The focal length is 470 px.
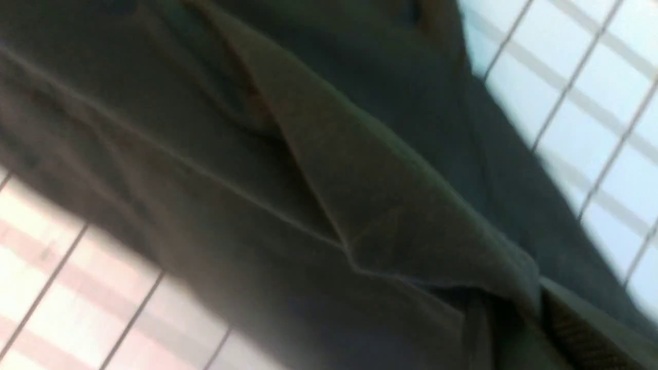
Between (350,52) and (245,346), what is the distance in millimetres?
174

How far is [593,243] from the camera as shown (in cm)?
28.0

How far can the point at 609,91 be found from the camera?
28.4cm

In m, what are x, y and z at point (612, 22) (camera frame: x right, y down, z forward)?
(0.166, -0.104, 0.284)

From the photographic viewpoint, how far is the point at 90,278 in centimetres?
25.2

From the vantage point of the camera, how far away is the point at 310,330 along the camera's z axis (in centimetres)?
26.1

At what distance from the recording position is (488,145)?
0.897 ft

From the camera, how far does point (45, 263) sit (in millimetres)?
249

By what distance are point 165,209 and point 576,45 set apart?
10.09 inches

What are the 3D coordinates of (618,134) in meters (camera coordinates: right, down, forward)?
(0.170, -0.036, 0.285)

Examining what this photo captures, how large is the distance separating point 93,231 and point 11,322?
6.4 cm

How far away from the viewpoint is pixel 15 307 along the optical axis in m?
0.248

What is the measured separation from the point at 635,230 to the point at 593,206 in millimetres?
31

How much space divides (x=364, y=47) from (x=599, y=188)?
16.4cm

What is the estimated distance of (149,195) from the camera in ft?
0.815

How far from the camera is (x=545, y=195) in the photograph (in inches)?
10.91

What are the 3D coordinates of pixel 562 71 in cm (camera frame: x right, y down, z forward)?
(13.3, -7.3, 28.0)

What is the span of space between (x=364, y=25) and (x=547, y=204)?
0.490ft
